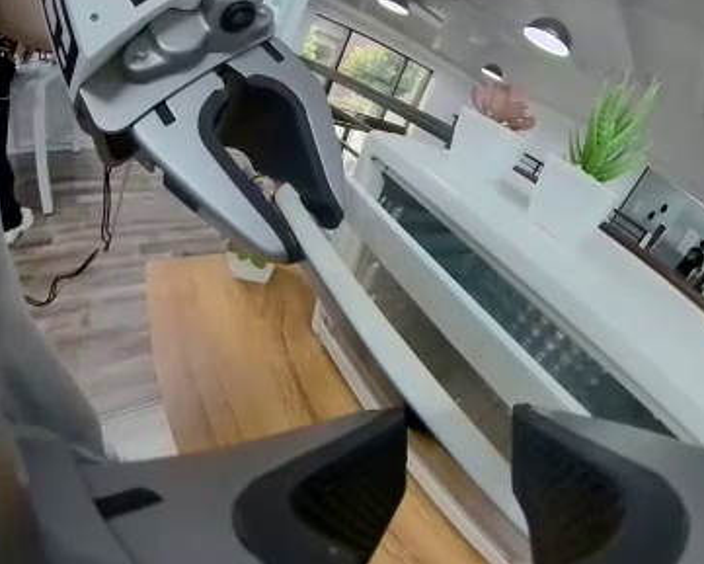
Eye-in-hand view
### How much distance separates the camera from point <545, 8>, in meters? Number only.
2.489

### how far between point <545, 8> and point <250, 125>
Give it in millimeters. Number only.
4968

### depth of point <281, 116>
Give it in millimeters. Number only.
162

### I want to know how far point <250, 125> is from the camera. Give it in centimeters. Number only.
17.7

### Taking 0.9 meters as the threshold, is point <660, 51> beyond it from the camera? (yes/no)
yes

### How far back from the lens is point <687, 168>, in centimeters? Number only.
241.7

